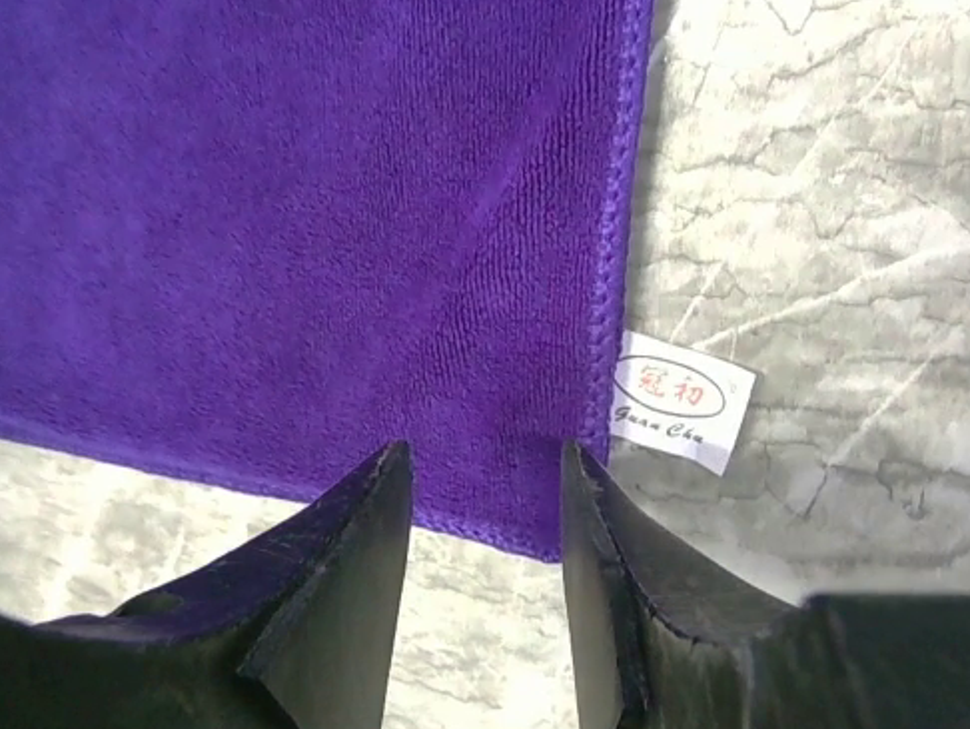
For the log: distance between the white tag near (679, 402) and the towel near (244, 182)?
=> 10.9 cm
What would you say the width of the white tag is?
=> 2.7 cm
